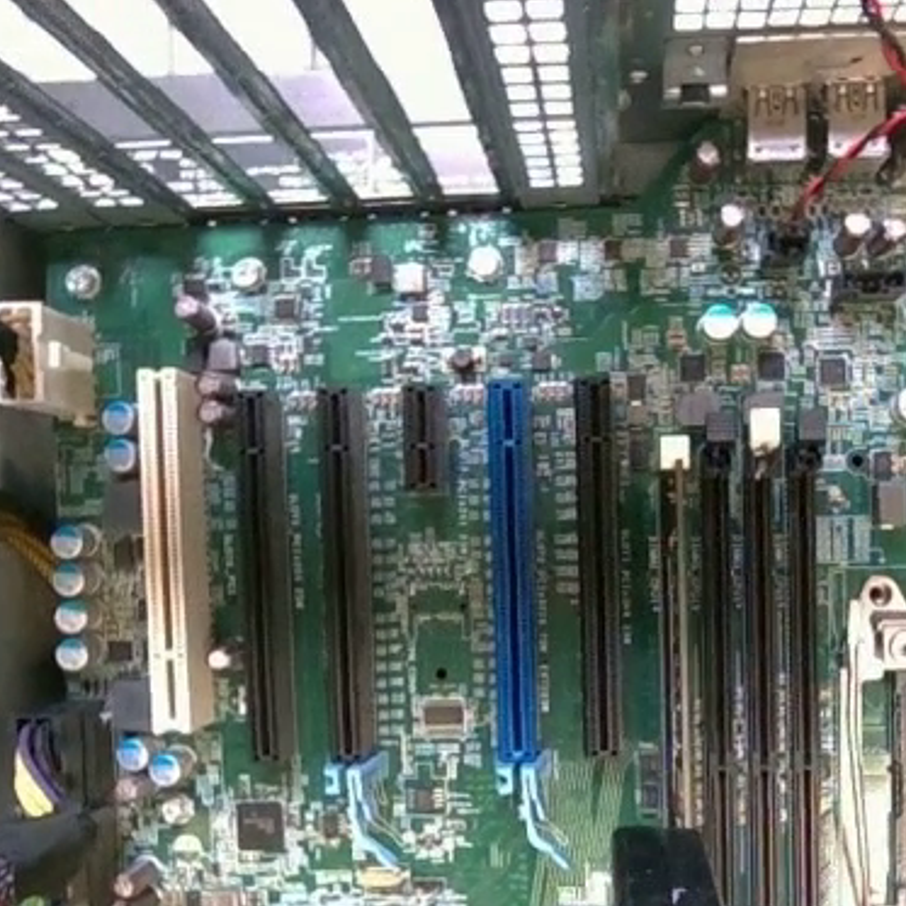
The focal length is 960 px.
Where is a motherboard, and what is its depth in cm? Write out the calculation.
Position in the image: (491, 540)
Endpoints: (698, 136), (725, 894)
Apparent size = √((725 - 698)² + (894 - 136)²) = 758 px
Actual size ≈ 17.8 cm
Depth = focal length · actual size / apparent size = 960 · 17.8 / 758 = 22.5 cm
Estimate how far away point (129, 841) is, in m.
0.240
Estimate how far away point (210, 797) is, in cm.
24.0
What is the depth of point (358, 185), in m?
0.219
